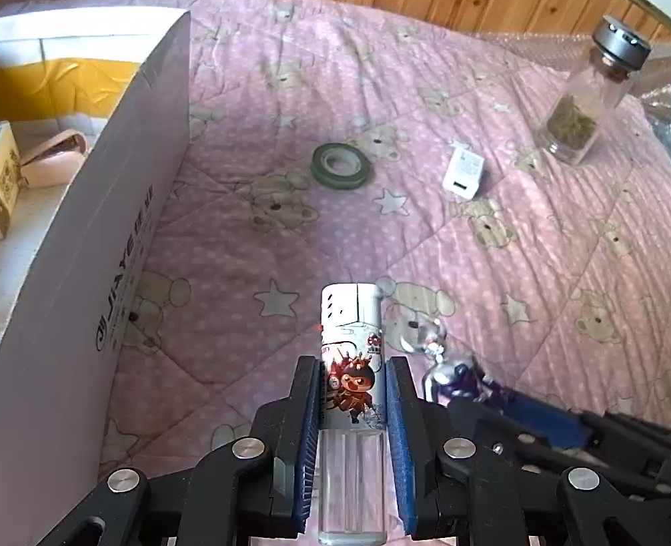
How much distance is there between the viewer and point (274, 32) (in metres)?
0.460

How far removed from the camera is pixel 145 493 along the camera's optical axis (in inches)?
2.53

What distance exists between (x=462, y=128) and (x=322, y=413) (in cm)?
38.7

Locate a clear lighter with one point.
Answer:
[351,354]

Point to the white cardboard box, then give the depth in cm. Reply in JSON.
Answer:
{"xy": [88, 288], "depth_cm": 15.1}

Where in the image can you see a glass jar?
[587, 101]

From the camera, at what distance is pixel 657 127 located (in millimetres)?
600

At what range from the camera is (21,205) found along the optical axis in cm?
24.6

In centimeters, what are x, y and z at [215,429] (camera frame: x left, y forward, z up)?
(6.4, 20.1, -8.3)

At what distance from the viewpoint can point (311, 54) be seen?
1.438 feet

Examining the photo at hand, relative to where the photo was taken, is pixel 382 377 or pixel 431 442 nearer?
pixel 431 442

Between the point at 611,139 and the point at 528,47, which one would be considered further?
the point at 528,47

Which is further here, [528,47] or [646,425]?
[528,47]

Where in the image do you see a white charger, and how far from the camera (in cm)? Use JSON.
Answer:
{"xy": [465, 171], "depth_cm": 33.7}

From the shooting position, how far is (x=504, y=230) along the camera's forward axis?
0.333 metres

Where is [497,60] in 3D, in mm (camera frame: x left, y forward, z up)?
(-255, 555, 337)

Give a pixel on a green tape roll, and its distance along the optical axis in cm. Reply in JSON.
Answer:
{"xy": [340, 163], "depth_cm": 33.5}

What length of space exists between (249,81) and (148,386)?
313mm

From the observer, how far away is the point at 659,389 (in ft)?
0.880

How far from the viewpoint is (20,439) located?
97 mm

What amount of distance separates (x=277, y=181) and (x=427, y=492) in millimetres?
272

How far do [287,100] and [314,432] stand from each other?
1.141 ft
